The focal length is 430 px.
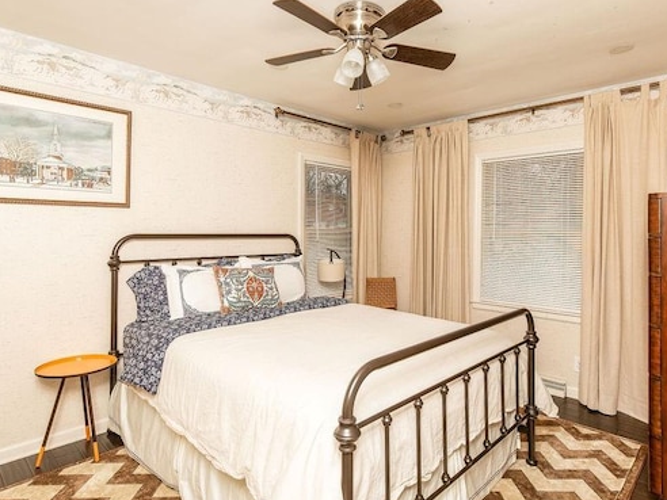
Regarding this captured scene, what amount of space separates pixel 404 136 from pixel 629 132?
2.19 metres

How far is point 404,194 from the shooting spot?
4778 mm

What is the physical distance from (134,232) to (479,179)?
3.07 meters

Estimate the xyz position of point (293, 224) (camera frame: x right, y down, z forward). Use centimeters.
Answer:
(-38, -25, 422)

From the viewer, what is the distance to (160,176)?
11.0ft

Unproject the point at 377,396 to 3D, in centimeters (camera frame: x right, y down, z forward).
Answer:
(17, 57, 165)

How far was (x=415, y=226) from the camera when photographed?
14.7 feet

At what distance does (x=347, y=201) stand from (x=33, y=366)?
3080mm

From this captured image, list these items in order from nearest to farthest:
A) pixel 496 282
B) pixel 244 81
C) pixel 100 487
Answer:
pixel 100 487
pixel 244 81
pixel 496 282

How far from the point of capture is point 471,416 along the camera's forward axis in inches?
79.5

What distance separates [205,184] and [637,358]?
3.60 m

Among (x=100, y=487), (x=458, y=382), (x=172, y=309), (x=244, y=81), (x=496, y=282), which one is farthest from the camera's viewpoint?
(x=496, y=282)

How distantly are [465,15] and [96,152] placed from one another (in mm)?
2499

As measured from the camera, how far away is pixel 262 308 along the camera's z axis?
314 cm

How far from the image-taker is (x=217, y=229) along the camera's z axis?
12.0ft

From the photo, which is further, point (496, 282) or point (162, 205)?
point (496, 282)

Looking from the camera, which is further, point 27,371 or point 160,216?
point 160,216

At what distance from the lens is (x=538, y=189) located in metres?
3.81

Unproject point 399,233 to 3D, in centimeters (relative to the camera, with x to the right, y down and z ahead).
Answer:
(75, -18, 483)

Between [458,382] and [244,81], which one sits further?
[244,81]

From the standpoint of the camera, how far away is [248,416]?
5.73ft

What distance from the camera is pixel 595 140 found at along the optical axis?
3310mm

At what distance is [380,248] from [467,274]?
113 centimetres
